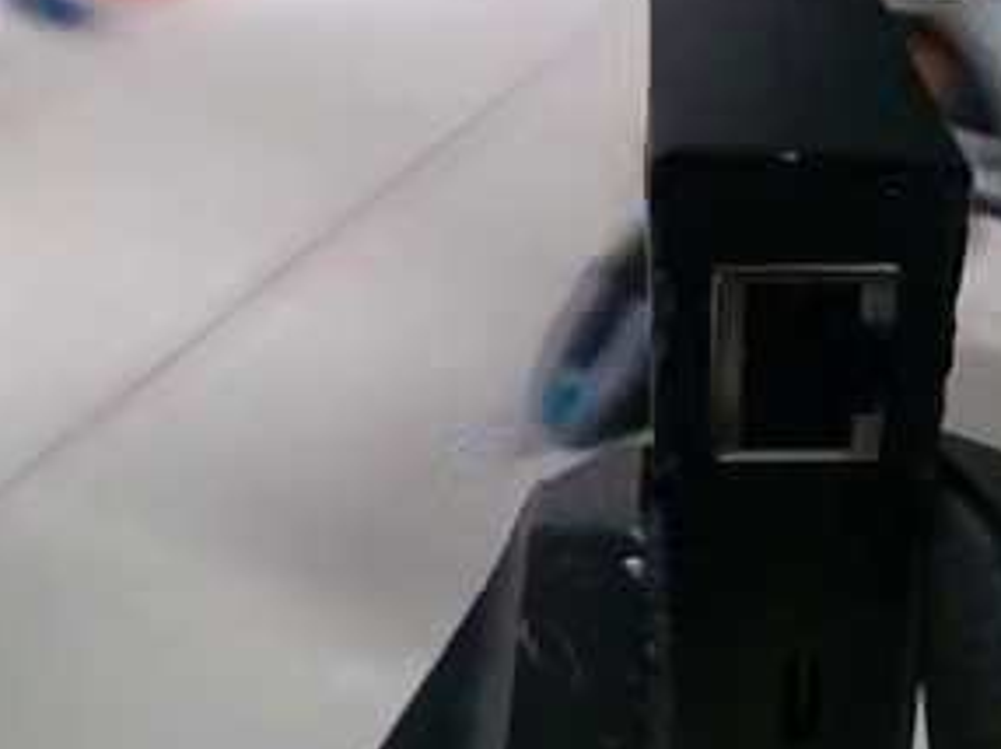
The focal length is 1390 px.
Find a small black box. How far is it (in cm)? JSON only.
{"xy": [806, 173], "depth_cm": 8.4}
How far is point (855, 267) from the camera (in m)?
0.086
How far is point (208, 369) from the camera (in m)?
0.321
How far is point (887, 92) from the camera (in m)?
0.096
